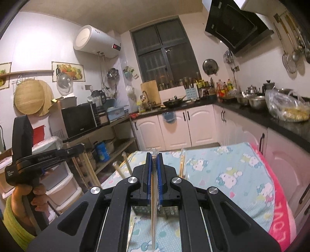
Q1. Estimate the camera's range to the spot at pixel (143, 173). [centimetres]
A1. 8.9 cm

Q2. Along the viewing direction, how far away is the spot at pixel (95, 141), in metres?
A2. 1.431 m

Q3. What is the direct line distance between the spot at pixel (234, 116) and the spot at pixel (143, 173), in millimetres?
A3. 991 mm

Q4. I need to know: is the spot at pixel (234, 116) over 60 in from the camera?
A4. no

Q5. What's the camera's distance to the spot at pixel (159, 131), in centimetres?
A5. 180.9 cm

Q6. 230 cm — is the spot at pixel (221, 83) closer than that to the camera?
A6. yes

